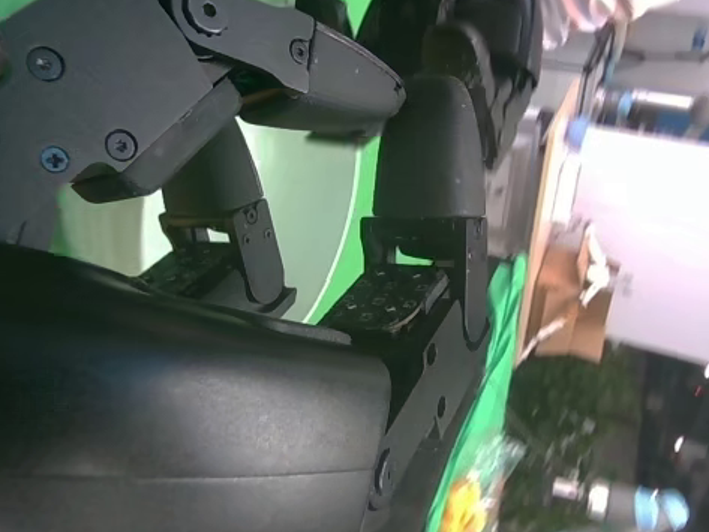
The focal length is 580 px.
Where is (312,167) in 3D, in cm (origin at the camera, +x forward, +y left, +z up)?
(42.2, 3.0, 7.2)

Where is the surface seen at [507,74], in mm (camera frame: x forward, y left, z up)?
(254, -69, 87)

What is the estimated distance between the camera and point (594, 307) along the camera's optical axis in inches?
100.96

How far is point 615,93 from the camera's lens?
2.860 meters

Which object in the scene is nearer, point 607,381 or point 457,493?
point 457,493

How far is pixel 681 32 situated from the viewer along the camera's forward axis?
4556 mm

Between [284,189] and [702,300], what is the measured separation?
274.9 cm

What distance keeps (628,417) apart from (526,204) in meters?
3.598

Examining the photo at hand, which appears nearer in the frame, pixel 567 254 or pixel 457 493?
pixel 457 493

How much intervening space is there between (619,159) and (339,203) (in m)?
2.443

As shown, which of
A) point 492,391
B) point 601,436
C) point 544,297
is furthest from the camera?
point 601,436

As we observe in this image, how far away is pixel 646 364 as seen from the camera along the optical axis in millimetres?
5427

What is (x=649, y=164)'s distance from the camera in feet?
8.033

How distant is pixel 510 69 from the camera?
254 millimetres

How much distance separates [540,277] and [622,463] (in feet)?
11.733

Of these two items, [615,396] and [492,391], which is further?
[615,396]

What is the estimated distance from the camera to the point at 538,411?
4995mm

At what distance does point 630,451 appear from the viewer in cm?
518.2

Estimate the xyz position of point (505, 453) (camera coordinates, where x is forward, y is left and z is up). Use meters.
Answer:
(1.127, -0.294, -0.362)

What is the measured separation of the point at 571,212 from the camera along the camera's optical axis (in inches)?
104.68

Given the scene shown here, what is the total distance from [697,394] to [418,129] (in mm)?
6245

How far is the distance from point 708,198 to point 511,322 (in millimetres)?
1621

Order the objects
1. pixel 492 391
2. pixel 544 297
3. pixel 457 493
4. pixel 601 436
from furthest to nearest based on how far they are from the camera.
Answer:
pixel 601 436, pixel 544 297, pixel 492 391, pixel 457 493
